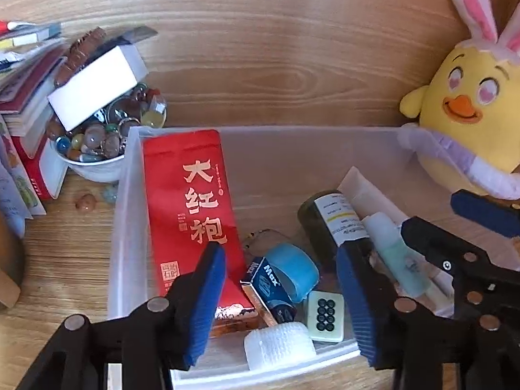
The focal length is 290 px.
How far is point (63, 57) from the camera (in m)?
0.188
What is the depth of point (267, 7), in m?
0.242
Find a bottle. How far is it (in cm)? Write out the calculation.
Pixel: (329, 220)
Opposite edges: (309, 239), (358, 216)
Span in the image = sqrt((358 - 309)^2 + (239 - 216)^2) = 54 px
Real span ≈ 3.9 cm
Distance = focal length * real span / span in the image = 290 * 3.9 / 54 = 20.9 cm
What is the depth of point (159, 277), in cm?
15.2
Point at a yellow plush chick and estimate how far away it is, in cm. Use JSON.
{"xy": [485, 102], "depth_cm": 23.2}
